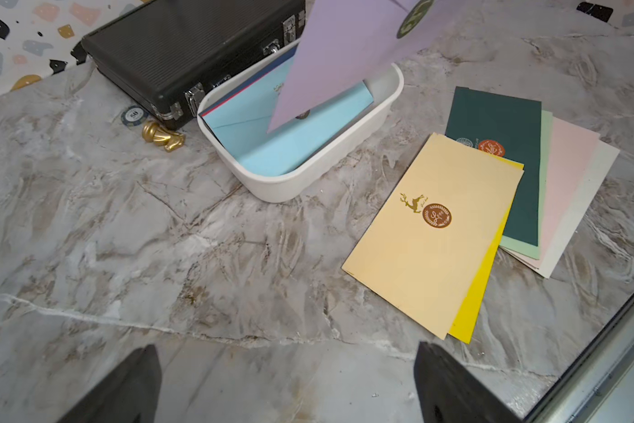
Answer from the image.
how far ahead along the gripper direction is the gold figurine
Use millimeters. Roughly is fine. -> roughly 329 millimeters
How far do I need to slide sideways to line up with the yellow envelope (millimeters)? Roughly is fine. -> right: 177 millimeters
By how much should the gripper move forward to bring its tips level with the chip (millimeters)? Roughly is fine. -> roughly 376 millimeters
how far is the storage box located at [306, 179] away from the gripper tips
Use millimeters. Roughly is fine. -> roughly 250 millimeters
